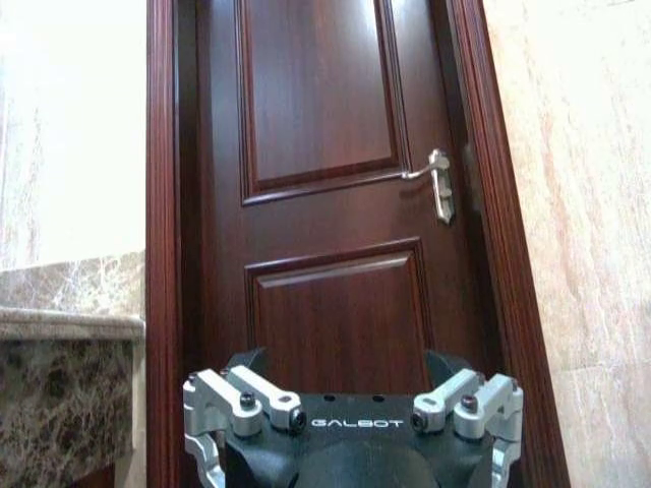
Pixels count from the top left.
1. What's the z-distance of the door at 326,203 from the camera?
86.2cm.
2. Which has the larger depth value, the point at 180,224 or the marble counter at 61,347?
The point at 180,224.
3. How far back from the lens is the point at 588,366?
65.8cm.
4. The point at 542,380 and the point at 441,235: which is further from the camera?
The point at 441,235.
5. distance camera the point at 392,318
80.5cm.
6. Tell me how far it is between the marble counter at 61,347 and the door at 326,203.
57.8cm.
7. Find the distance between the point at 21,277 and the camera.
77.3cm.
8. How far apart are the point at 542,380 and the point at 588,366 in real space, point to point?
10.3cm.
